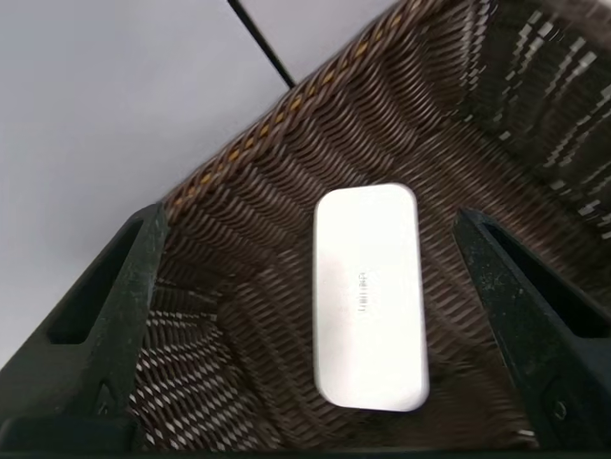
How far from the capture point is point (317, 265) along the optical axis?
0.843 ft

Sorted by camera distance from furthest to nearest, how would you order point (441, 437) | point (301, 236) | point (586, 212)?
1. point (301, 236)
2. point (586, 212)
3. point (441, 437)

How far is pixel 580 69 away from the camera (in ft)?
0.629

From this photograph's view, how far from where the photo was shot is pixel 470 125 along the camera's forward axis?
0.920 feet

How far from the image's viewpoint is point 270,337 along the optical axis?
0.296 m

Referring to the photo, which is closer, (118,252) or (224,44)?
(118,252)

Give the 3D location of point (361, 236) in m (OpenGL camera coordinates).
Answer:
(0.034, -0.004, -0.252)

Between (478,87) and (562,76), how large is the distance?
0.056 meters

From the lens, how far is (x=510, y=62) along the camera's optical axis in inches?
8.80

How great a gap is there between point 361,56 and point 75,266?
0.677ft

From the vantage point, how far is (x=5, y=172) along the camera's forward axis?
0.180 meters

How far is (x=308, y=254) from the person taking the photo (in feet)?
0.988

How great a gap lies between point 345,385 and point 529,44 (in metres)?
0.202

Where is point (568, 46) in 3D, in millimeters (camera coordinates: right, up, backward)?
(116, 81, -190)

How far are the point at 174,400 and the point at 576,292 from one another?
0.224 m

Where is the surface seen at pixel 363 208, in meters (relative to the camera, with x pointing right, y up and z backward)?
(0.035, 0.013, -0.257)

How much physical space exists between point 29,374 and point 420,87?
0.246 meters

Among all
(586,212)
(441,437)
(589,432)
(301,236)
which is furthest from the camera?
(301,236)

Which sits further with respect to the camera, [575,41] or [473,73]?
[473,73]

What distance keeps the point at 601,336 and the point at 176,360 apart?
0.240 meters

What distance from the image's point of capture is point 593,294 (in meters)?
0.227

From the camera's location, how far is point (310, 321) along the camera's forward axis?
28.9 centimetres
